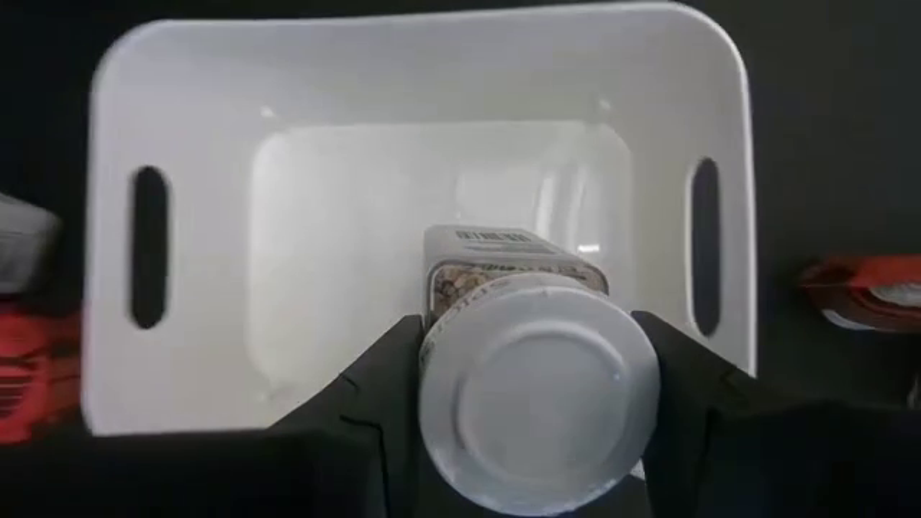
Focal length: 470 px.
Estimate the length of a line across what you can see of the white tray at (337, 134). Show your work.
Actual size: about 19.4 cm
Opposite edges: (90, 229), (751, 203)
Size in pixels = sqrt((751 - 90)^2 + (229 - 203)^2) = 662 px
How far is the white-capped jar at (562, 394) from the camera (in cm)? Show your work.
Actual size: about 3.7 cm
Opposite edges: (420, 394), (656, 394)
Size in pixels = 656 - 420 = 236 px
Depth = focal length * actual size / size in pixels = 470 * 3.7 / 236 = 7.4 cm
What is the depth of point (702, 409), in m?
0.064
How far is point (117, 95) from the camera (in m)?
0.142
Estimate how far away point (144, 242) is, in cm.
22.5
